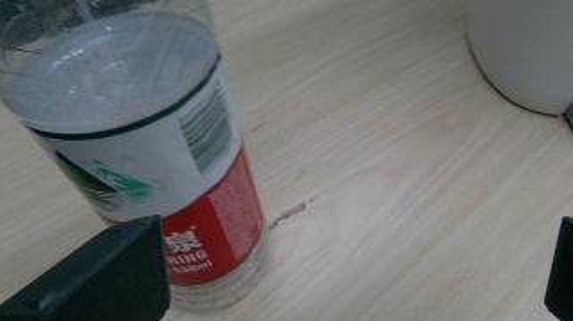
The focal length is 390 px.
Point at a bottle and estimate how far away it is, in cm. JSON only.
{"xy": [96, 56], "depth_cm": 9.2}
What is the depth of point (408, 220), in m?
0.238
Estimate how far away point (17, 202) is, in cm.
25.3
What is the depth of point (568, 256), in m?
0.081
